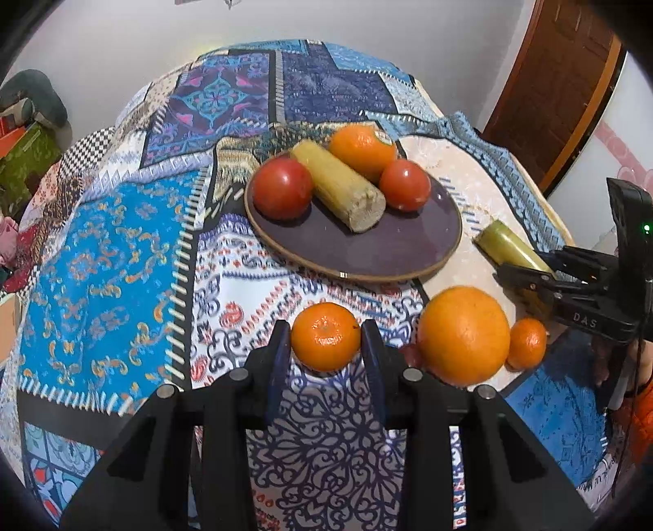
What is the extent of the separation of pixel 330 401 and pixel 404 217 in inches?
6.56

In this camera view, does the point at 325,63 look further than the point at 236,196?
Yes

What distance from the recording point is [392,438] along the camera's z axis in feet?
0.355

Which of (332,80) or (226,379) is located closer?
(226,379)

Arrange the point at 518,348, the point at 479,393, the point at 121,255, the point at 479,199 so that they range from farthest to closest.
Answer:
the point at 479,199 → the point at 121,255 → the point at 518,348 → the point at 479,393

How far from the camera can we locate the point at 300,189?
17.7 centimetres

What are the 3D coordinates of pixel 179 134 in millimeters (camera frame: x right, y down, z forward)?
(-215, -188, 285)

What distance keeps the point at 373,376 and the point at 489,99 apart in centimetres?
243.7

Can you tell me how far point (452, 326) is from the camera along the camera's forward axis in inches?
4.74

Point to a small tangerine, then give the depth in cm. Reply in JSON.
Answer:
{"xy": [325, 337], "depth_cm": 10.9}

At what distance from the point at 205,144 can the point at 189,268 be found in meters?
0.205

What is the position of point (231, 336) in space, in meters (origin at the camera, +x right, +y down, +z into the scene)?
(-0.055, 0.042, 0.132)

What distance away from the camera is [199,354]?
0.129 meters

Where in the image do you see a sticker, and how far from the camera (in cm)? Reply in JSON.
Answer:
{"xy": [383, 137], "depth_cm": 21.0}

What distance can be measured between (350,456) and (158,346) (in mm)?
132

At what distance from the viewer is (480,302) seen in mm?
127

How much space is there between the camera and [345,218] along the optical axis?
18.5cm

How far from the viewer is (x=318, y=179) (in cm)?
19.8

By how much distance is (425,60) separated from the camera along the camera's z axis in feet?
3.693
